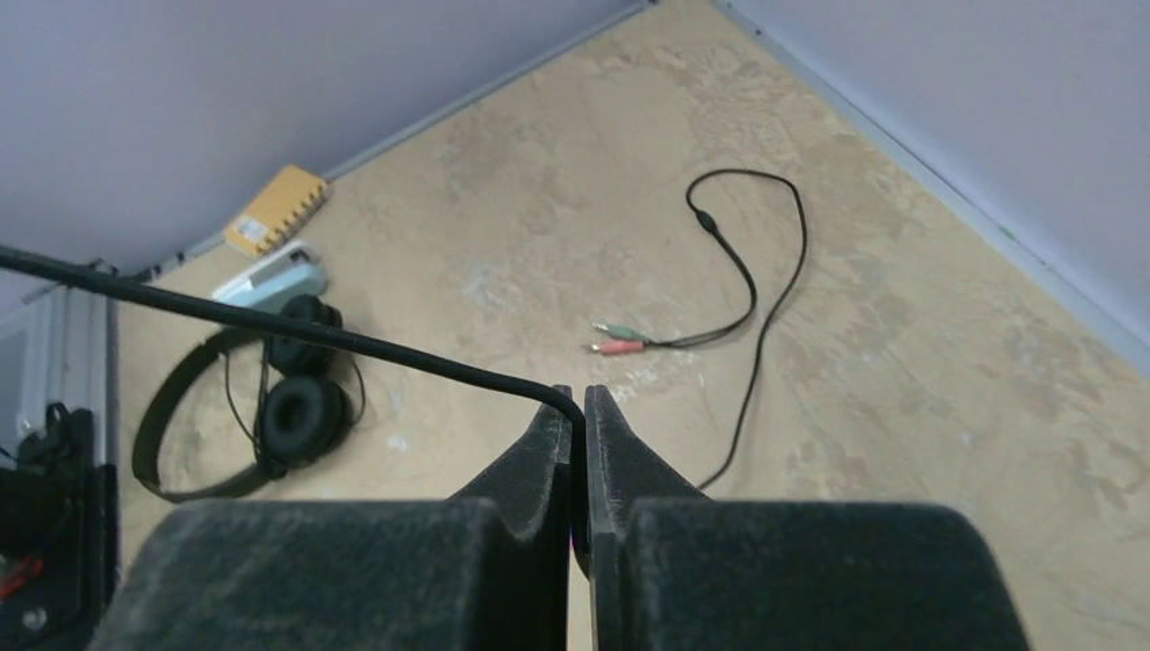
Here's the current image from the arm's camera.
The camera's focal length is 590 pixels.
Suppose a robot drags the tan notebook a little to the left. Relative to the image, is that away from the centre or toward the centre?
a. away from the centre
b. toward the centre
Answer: a
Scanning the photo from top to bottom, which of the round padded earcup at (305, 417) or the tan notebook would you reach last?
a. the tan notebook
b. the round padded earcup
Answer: b
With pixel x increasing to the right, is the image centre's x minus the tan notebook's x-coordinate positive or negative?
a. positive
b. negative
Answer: a
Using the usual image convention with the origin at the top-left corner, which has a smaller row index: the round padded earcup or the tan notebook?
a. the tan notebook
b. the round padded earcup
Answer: a
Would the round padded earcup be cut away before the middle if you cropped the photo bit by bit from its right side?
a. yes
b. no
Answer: b
